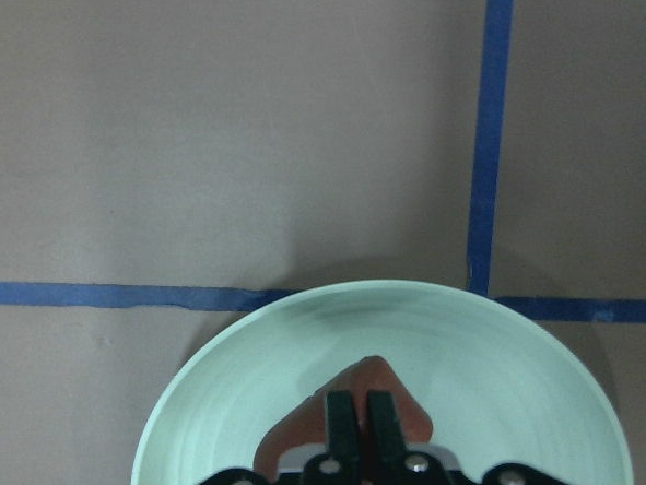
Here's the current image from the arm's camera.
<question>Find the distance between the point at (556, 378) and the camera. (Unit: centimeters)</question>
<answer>about 19.3 centimeters</answer>
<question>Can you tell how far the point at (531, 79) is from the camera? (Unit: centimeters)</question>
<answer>about 19.2 centimeters</answer>
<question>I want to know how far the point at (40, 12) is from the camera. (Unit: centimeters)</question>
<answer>about 18.9 centimeters</answer>
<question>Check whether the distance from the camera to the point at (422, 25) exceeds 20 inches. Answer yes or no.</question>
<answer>no</answer>
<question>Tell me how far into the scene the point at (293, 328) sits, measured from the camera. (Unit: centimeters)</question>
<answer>about 19.8 centimeters</answer>
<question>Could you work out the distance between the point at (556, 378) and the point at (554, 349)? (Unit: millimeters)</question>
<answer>about 18 millimeters</answer>
